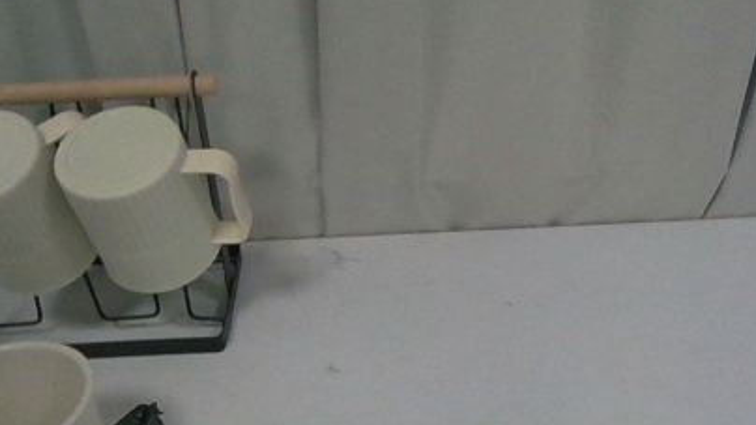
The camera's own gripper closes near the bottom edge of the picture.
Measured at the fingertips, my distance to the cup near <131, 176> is 36.2 centimetres.
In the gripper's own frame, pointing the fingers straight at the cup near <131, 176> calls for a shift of 14.8 centimetres left and 11.2 centimetres down.
